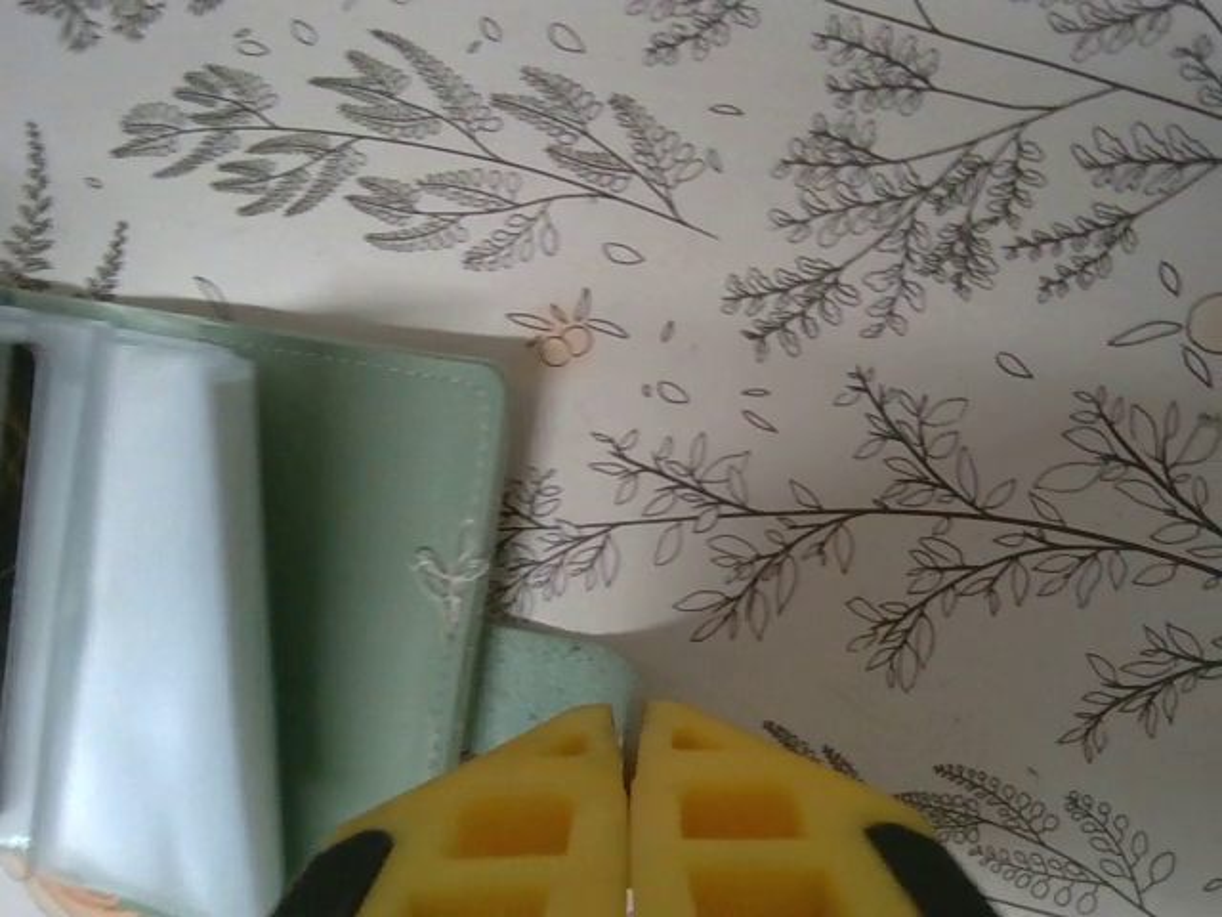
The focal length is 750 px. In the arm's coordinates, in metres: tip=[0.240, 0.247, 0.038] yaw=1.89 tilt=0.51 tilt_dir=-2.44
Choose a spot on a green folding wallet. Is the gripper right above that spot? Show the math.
Green folding wallet: pixel (379, 438)
Where the gripper would land: (656, 688)
Error right in the picture ≈ -0.045 m
Error up in the picture ≈ 0.040 m
Picture right, in the arm's axes = (cos(yaw), sin(yaw)) = (cos(1.89), sin(1.89)) = (-0.314, 0.949)
Picture up, in the arm's axes = (-sin(yaw), cos(yaw)) = (-0.949, -0.314)
Move = error right * picture right + error up * picture up = -0.045 * (-0.314, 0.949) + 0.040 * (-0.949, -0.314) = (-0.024, -0.055) m
New position = tip + move = (0.240, 0.247) + (-0.024, -0.055) = (0.216, 0.192) m
Distance to move = sqrt((-0.024)^2 + (-0.055)^2) = 0.060 m
Lined up (within 0.02 m)? 0.060 >= 0.02, so no
